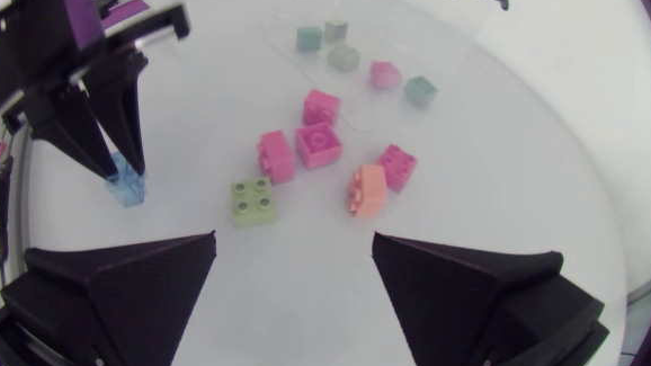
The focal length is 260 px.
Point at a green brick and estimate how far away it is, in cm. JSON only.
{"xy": [256, 201], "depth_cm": 18.6}
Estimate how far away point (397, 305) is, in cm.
7.9
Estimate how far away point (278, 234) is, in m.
0.194
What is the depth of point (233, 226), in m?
0.195
